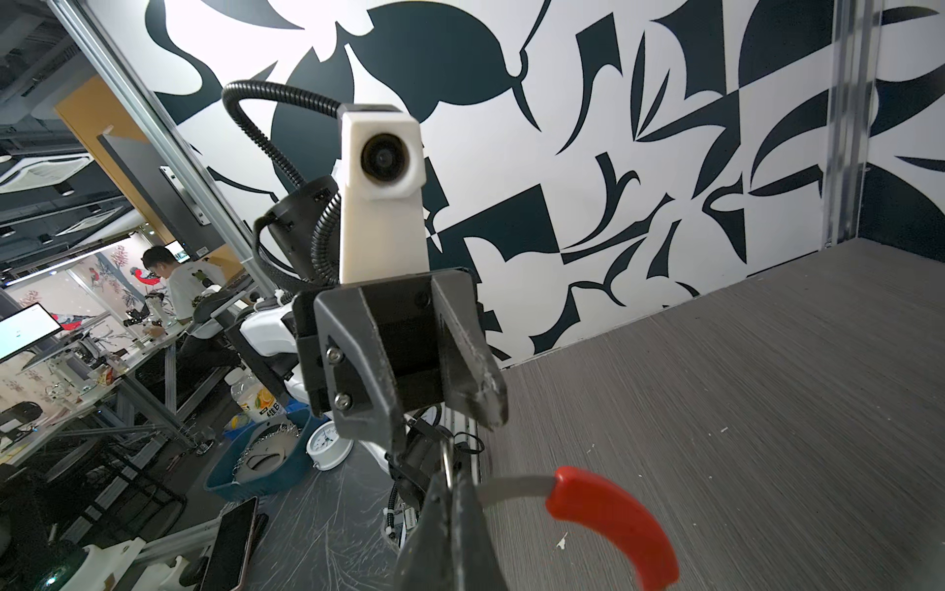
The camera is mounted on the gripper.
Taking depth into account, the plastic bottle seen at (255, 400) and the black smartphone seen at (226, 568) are 33 cm apart.
